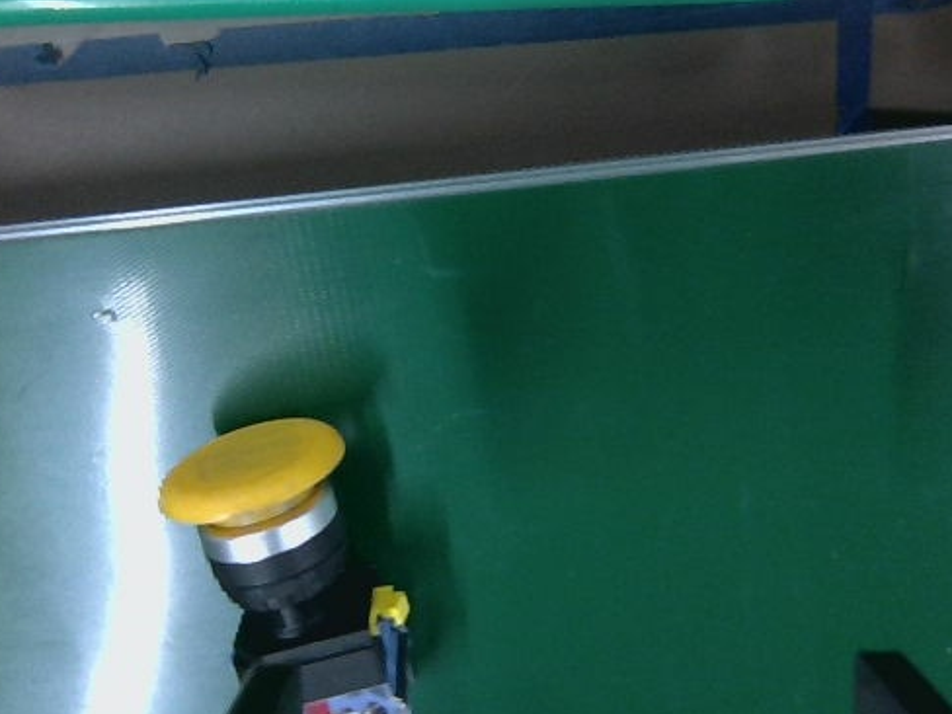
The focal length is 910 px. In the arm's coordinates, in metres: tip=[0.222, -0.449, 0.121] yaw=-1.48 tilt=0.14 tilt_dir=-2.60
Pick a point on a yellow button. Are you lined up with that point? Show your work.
Yellow button: pixel (256, 469)
Where the gripper would land: (541, 539)
Offset right in the image ≈ -0.060 m
Offset up in the image ≈ 0.029 m
Image right, in the arm's axes = (cos(yaw), sin(yaw)) = (cos(-1.48), sin(-1.48)) = (0.091, -0.996)
Image up, in the arm's axes = (-sin(yaw), cos(yaw)) = (0.996, 0.091)
Move = offset right × image right + offset up × image up = -0.060 × (0.091, -0.996) + 0.029 × (0.996, 0.091) = (0.023, 0.062) m
Goal = tip + move = (0.222, -0.449) + (0.023, 0.062) = (0.245, -0.387) m
Length of the move = √(0.023² + 0.062²) = 0.066 m
Lined up (within 0.02 m)? 0.066 ≥ 0.02, so no
